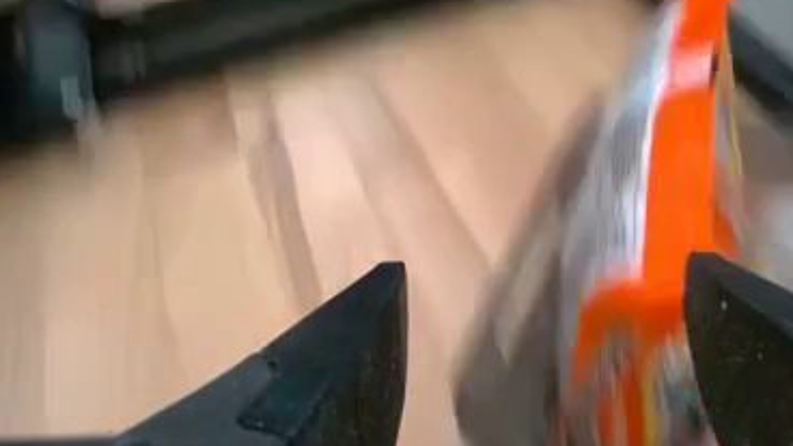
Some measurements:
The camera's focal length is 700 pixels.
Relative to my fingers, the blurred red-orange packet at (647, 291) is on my right.
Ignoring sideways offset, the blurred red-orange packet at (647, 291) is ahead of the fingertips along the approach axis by 22 millimetres.
